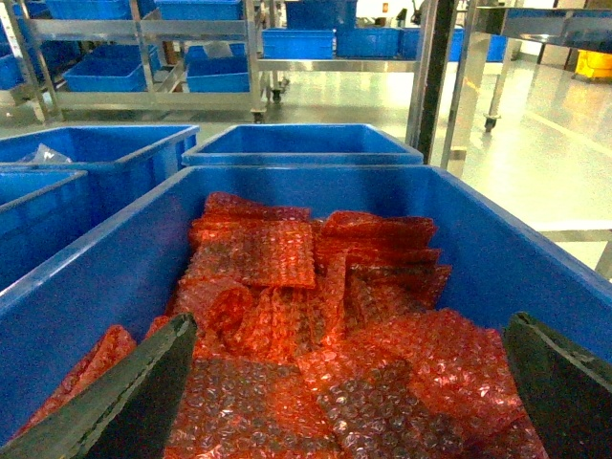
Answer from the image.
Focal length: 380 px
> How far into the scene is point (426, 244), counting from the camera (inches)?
18.5 inches
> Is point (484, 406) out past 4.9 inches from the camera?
Yes
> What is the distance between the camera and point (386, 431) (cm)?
21.5 centimetres
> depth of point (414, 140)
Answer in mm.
809 millimetres
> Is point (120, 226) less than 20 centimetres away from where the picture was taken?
No
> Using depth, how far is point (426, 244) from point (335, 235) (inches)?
4.5 inches
